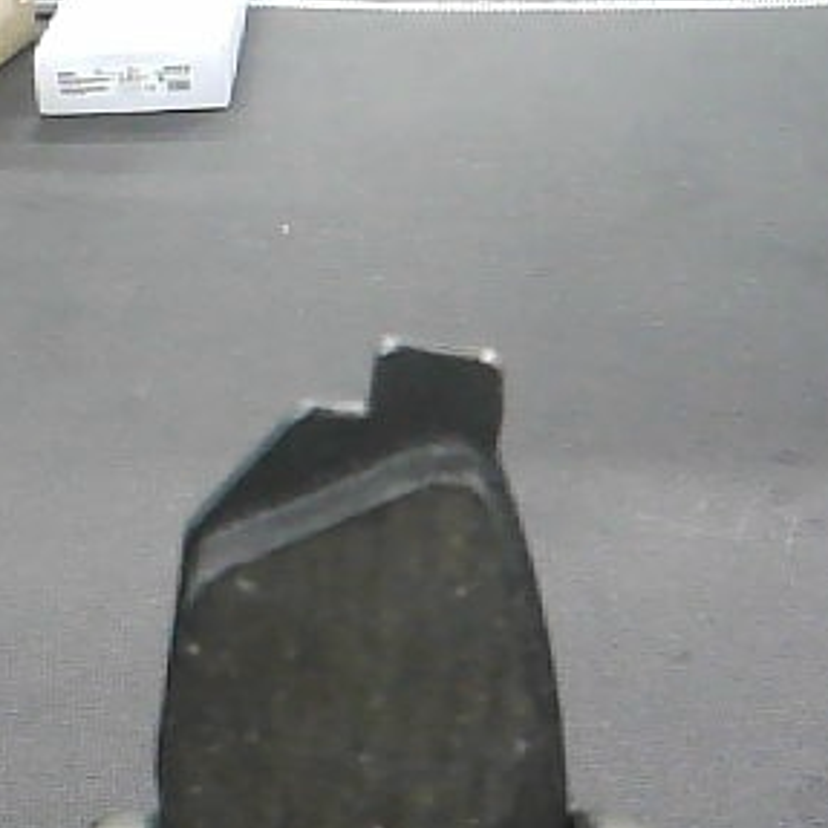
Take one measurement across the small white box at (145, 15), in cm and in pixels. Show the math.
Actual size ≈ 14.7 cm
Opposite edges: (53, 15), (243, 15)
Size in pixels = 243 - 53 = 190 px
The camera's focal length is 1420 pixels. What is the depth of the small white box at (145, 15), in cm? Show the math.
Distance from the camera = focal length · actual size / size in pixels = 1420 · 14.7 / 190 = 109.9 cm
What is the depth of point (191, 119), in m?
1.04
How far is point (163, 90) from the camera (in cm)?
104.4
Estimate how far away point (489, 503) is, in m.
0.12
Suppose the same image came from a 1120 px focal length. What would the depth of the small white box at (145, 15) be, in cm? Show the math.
Distance from the camera = focal length · actual size / size in pixels = 1120 · 14.7 / 190 = 86.7 cm
